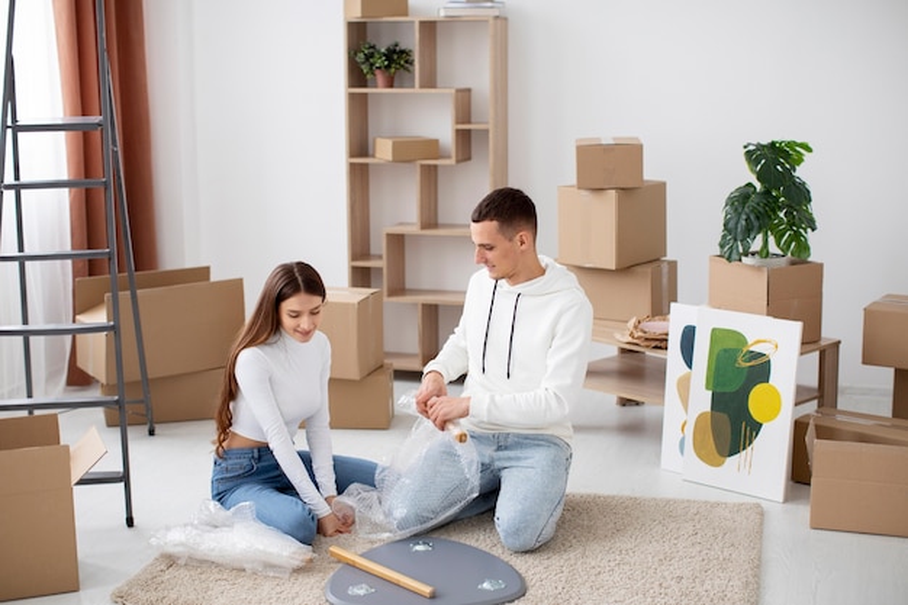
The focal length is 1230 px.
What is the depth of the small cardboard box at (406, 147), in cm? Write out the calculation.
Opposite edges: (373, 150), (439, 148)
Actual span ≈ 26.1 cm
Span in the image = √((439 − 373)² + (150 − 148)²) = 66 px
Depth = focal length × actual span ÷ span in the image = 1230 × 26.1 ÷ 66 = 486.4 cm
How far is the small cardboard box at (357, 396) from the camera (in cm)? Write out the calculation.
Opposite edges: (383, 364), (382, 430)
Actual span ≈ 23.6 cm
Span in the image = √((383 − 382)² + (430 − 364)²) = 66 px
Depth = focal length × actual span ÷ span in the image = 1230 × 23.6 ÷ 66 = 439.8 cm
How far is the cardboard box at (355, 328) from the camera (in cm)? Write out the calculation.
Opposite edges: (351, 287), (351, 380)
Actual span ≈ 32.7 cm
Span in the image = 380 − 287 = 93 px
Depth = focal length × actual span ÷ span in the image = 1230 × 32.7 ÷ 93 = 432.5 cm
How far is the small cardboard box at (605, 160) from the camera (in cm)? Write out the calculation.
Opposite edges: (575, 161), (643, 161)
Actual span ≈ 24.1 cm
Span in the image = 643 − 575 = 68 px
Depth = focal length × actual span ÷ span in the image = 1230 × 24.1 ÷ 68 = 435.9 cm
